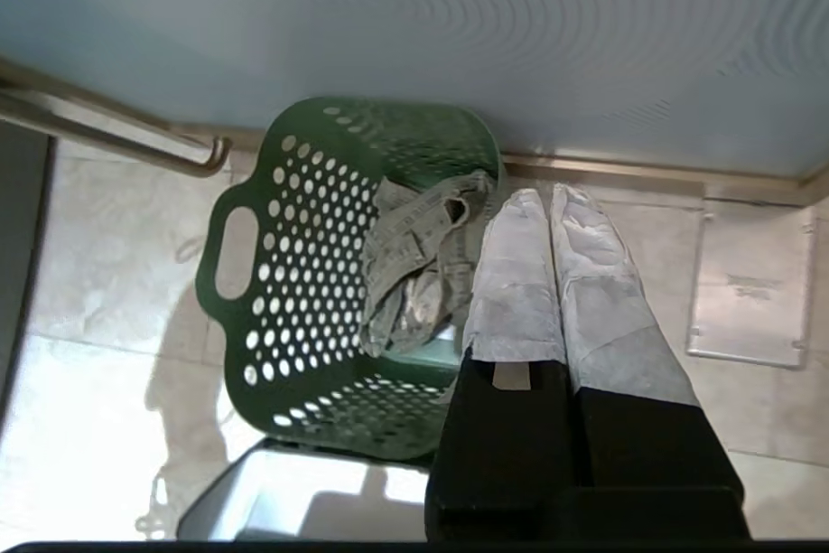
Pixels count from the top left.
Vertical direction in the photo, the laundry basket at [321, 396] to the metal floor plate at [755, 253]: up.
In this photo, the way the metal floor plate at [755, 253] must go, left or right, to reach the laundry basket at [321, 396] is left.
